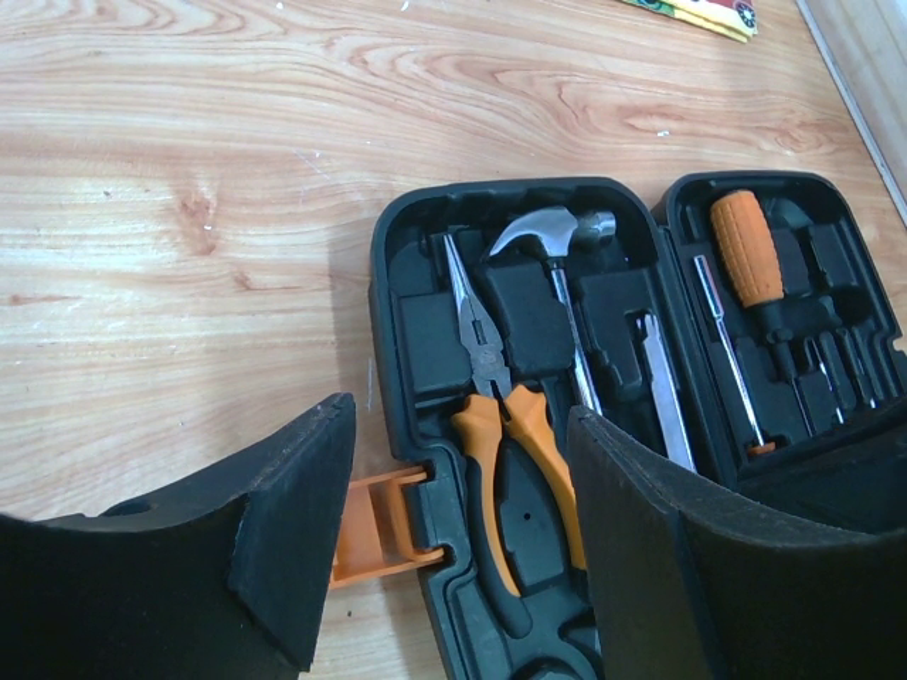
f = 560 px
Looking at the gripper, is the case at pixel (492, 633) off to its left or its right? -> Right.
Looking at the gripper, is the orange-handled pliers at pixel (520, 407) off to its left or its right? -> Right.
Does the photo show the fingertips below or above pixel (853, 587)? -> Above.
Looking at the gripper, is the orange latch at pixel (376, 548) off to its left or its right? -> Left.
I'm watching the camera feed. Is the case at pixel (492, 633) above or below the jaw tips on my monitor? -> Below.
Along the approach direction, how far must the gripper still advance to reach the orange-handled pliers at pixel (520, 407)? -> 45 mm.
